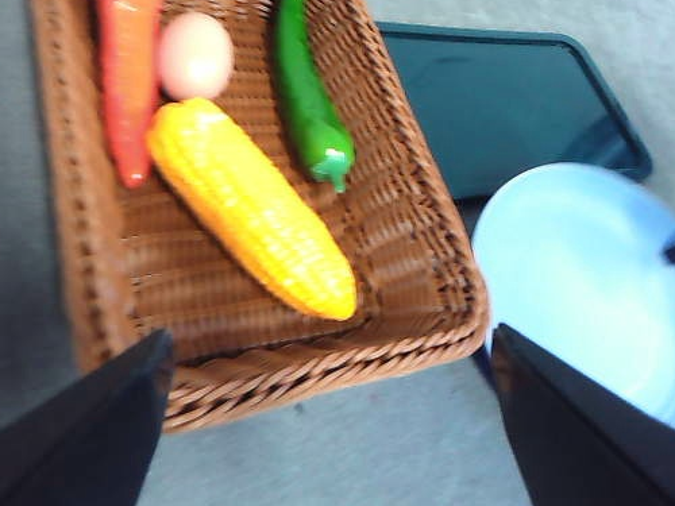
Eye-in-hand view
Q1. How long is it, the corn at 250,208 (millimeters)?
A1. I make the corn at 250,208 about 141 millimeters.

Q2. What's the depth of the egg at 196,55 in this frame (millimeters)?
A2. I'd say 342 millimeters.

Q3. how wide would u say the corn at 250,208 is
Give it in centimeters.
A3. Approximately 4.5 centimeters.

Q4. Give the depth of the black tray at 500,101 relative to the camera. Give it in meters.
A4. The camera is 0.514 meters from the black tray at 500,101.

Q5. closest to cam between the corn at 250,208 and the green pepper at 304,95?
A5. Should be the corn.

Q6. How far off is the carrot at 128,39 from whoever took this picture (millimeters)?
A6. Close to 325 millimeters.

